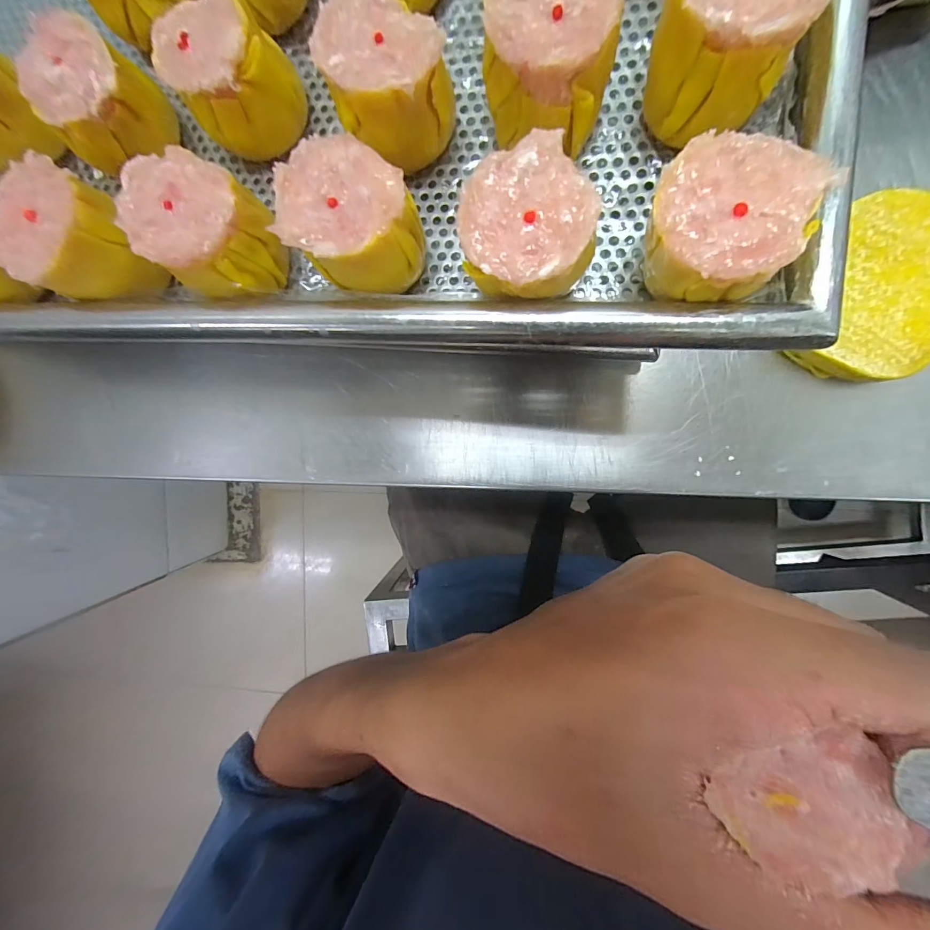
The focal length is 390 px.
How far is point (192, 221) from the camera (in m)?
0.11
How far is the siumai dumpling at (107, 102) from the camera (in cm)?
13.3
